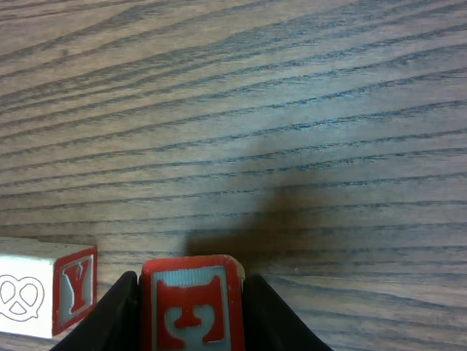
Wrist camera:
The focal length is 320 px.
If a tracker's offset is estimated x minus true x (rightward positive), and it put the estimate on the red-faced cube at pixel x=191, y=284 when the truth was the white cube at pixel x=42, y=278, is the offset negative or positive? Positive
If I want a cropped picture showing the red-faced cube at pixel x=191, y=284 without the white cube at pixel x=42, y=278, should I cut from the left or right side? Left
